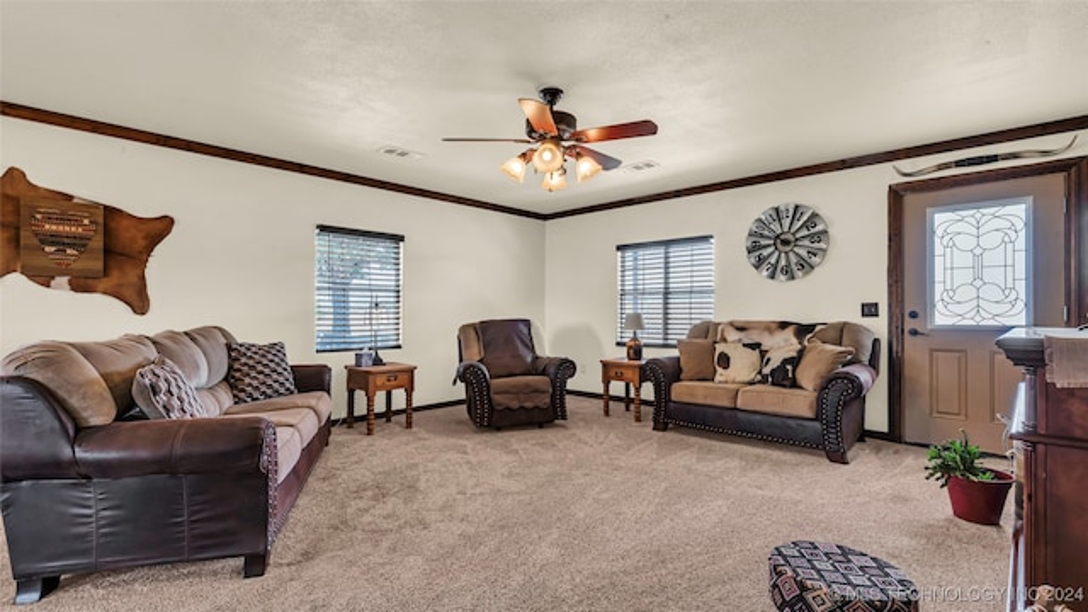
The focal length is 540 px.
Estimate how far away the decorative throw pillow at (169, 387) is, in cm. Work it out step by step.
Endpoints: (131, 393), (197, 393)
True size ≈ 29.2 cm
Size in pixels = 197 - 131 = 66 px
Distance from the camera = focal length * true size / size in pixels = 540 * 29.2 / 66 = 238.9 cm
